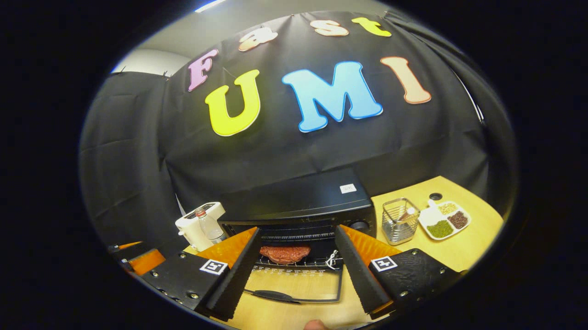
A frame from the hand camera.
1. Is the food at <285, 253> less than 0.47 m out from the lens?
Yep
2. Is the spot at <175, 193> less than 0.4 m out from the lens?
Nope
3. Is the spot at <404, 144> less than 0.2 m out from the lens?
Nope
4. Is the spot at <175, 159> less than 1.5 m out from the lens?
Yep
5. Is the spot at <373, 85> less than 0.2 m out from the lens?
Nope
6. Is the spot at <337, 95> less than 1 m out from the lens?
Yep
